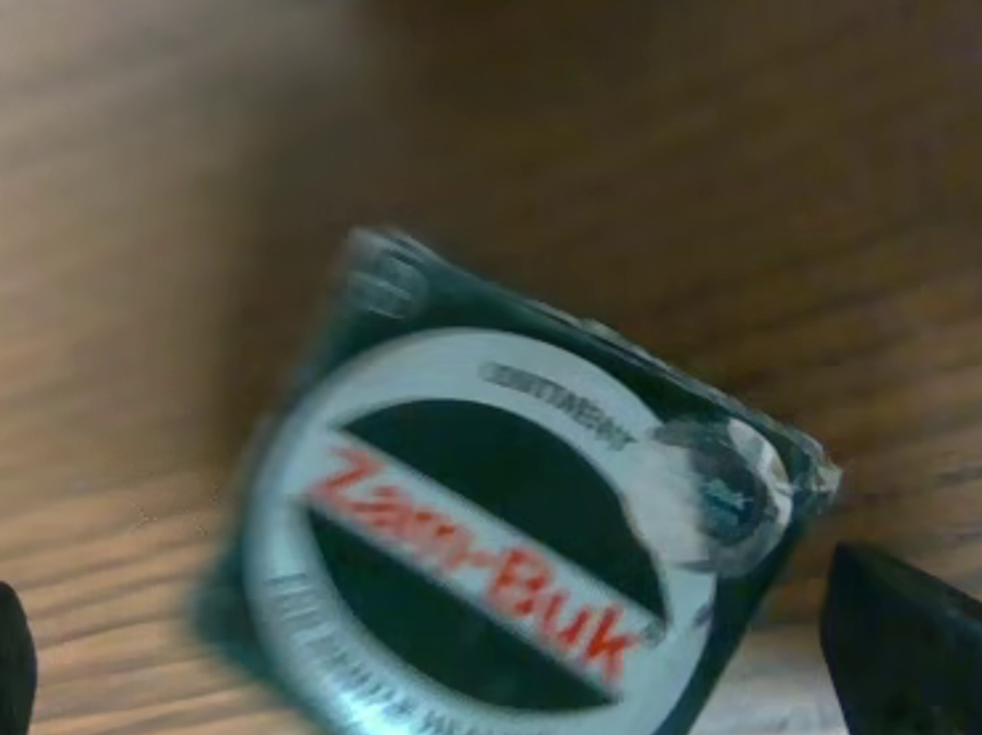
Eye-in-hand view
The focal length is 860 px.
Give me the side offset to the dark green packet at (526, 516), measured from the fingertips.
right 1.5 centimeters
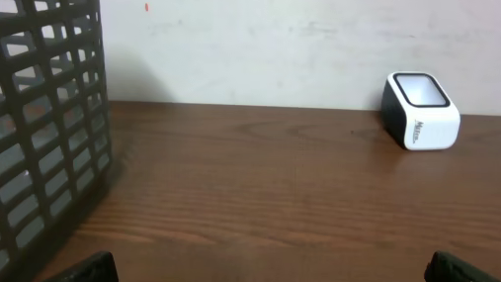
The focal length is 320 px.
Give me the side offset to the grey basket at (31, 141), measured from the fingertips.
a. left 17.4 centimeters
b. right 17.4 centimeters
a. left 17.4 centimeters
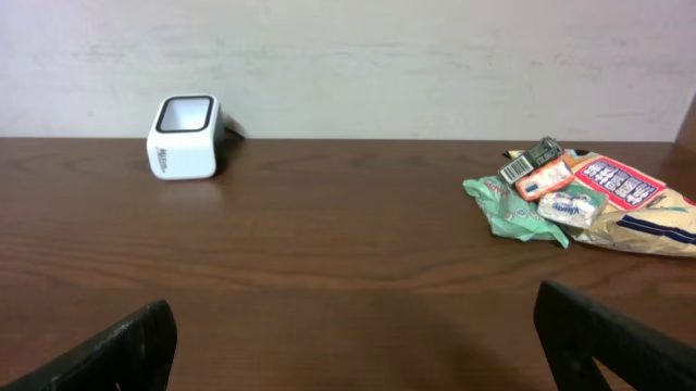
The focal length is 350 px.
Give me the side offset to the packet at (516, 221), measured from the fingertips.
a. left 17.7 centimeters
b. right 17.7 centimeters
b. right 17.7 centimeters
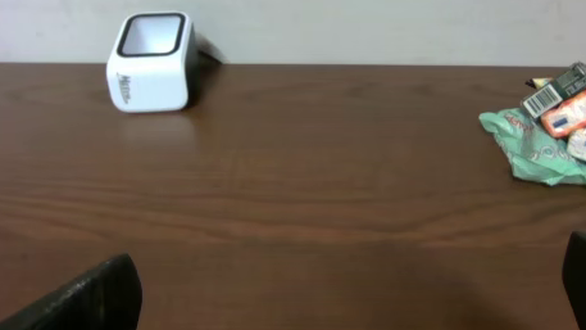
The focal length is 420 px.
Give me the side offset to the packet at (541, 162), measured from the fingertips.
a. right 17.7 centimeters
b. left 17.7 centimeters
a. right 17.7 centimeters
